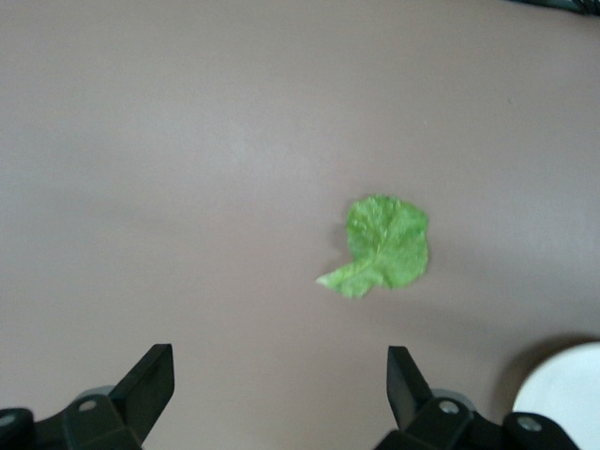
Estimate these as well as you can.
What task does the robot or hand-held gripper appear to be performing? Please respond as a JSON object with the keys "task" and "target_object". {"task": "approaching an item, apparently to pick it up", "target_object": "green leaf"}
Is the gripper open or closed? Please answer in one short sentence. The gripper is open.
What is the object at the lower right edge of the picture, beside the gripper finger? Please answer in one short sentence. It is a white object with a rounded edge, only partly in view.
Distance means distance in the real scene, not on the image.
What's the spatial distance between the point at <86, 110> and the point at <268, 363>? approx 47.1 cm
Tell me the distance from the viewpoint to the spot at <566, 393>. Close to 47.2 cm.
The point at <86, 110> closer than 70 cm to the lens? Yes.
